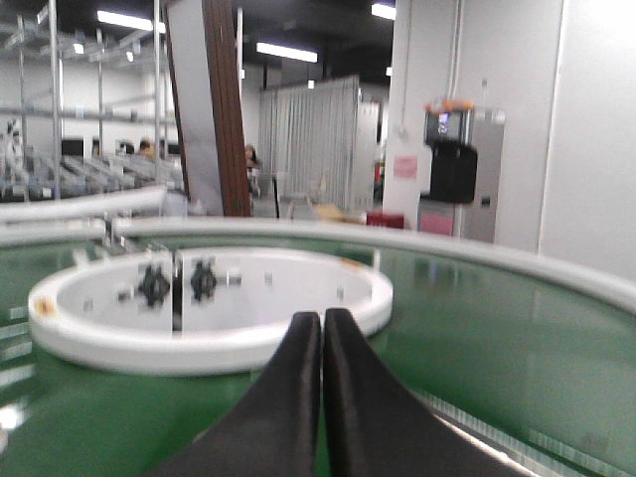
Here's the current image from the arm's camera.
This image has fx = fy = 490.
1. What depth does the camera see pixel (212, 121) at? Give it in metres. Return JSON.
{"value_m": 2.13}
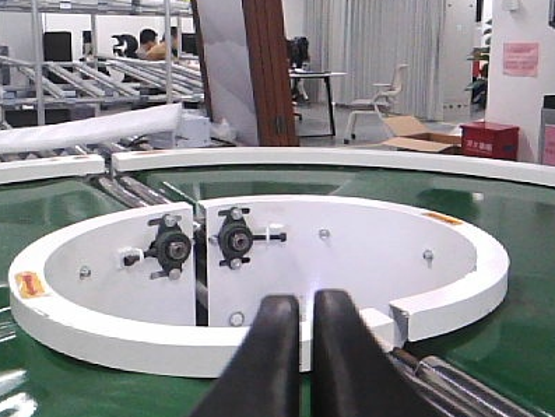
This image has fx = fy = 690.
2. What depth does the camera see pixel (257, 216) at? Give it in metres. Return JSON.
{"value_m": 1.21}
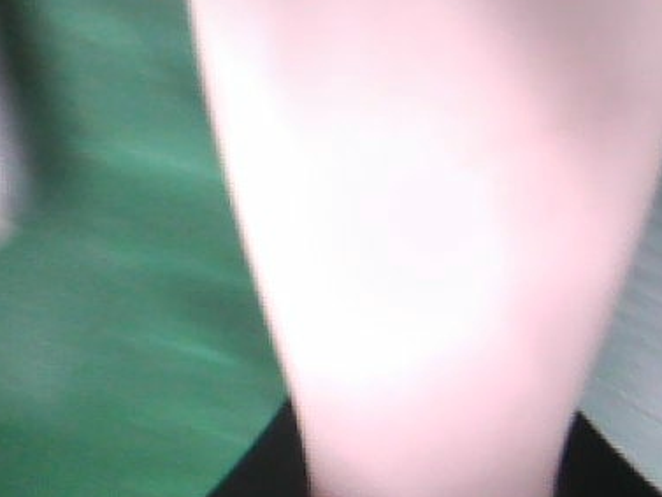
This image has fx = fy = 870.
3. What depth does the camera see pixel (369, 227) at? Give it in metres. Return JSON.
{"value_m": 0.08}
